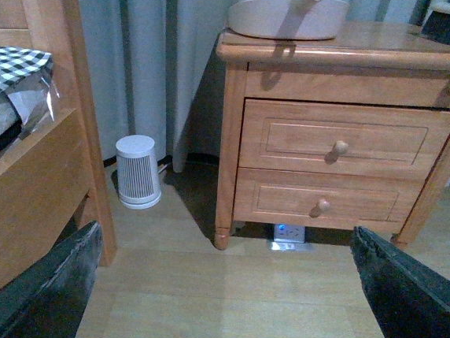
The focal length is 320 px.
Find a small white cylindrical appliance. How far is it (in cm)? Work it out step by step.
Pixel: (139, 191)
Endpoints: (132, 136), (141, 208)
Span in the image = √((141 - 132)² + (208 - 136)²) = 73 px
True span ≈ 21.3 cm
Depth = focal length · true span / span in the image = 320 · 21.3 / 73 = 93.4 cm
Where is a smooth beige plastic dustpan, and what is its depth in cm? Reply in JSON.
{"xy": [305, 15], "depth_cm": 52.6}
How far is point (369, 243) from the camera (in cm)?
9.1
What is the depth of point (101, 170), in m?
0.634
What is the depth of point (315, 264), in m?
0.752
